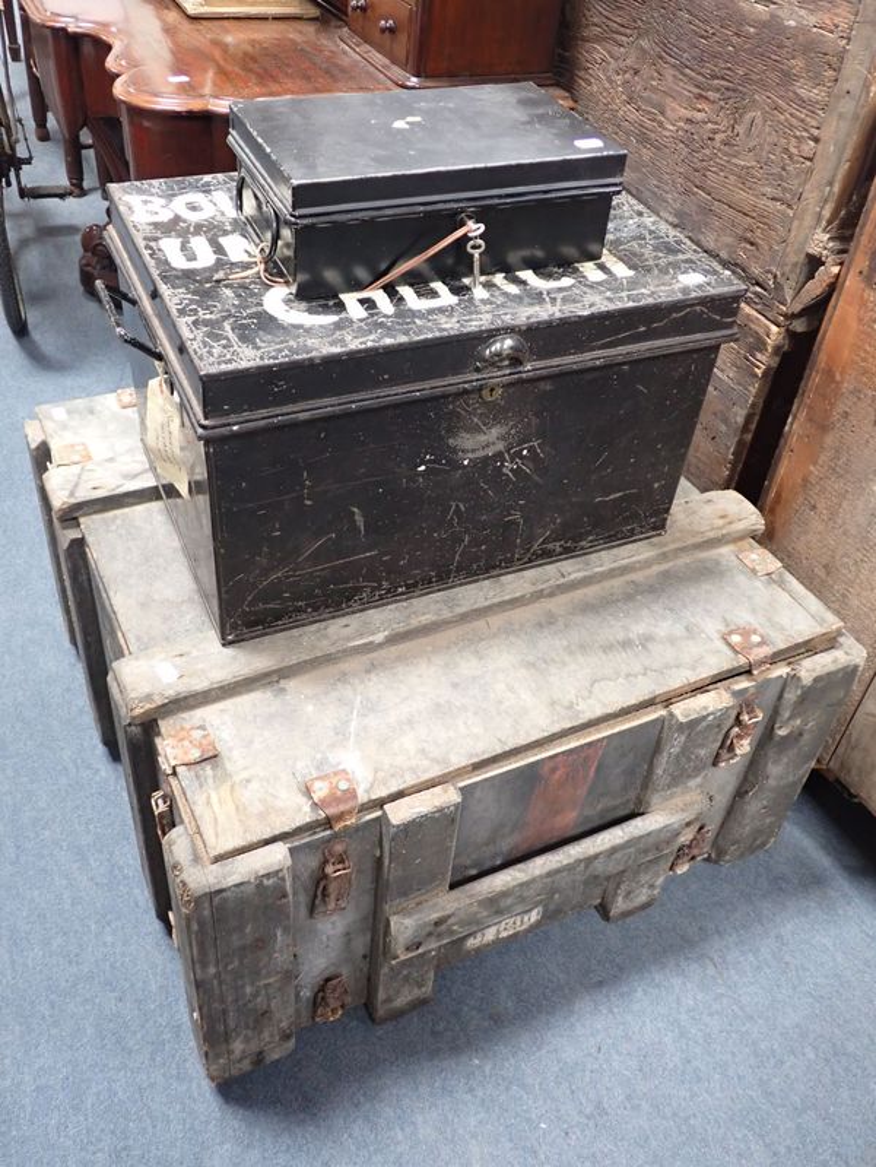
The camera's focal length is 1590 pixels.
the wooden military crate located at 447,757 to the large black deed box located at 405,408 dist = 0.3 m
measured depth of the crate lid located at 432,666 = 1.6 m
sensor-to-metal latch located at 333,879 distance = 1.5 m
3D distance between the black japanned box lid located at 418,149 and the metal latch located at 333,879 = 0.7 m
